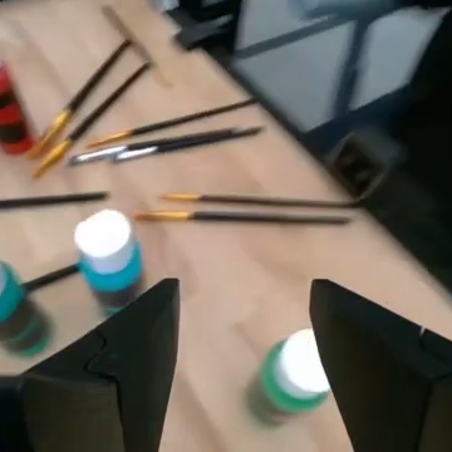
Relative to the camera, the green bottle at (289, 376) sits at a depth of 17 centimeters.
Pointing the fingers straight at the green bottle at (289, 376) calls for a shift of 2 centimeters right and 6 centimeters down.
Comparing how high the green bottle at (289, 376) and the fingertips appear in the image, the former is lower.
